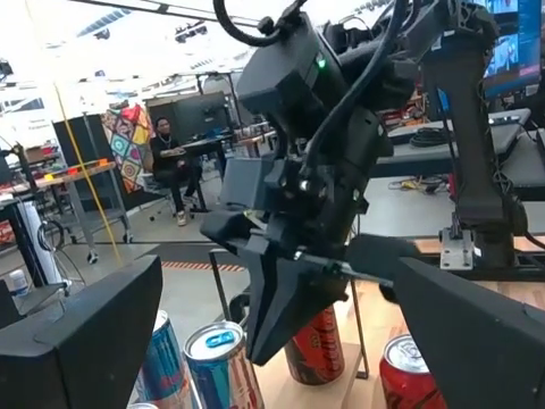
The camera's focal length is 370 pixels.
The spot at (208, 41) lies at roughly 5.41 meters from the camera.
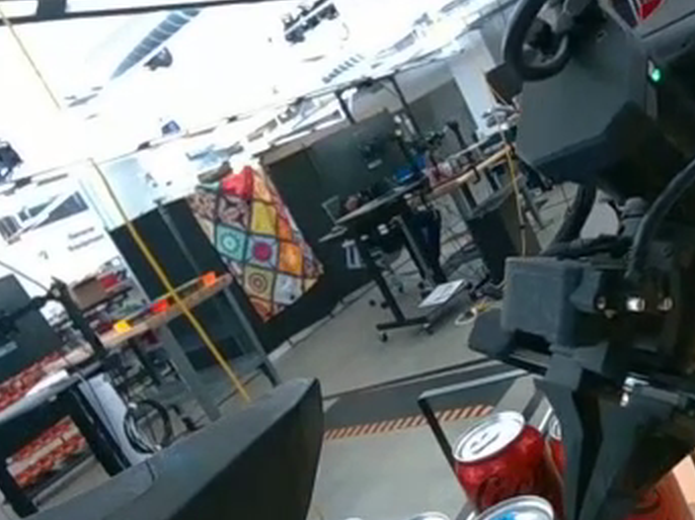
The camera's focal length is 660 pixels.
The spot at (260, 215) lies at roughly 5.90 meters from the camera.
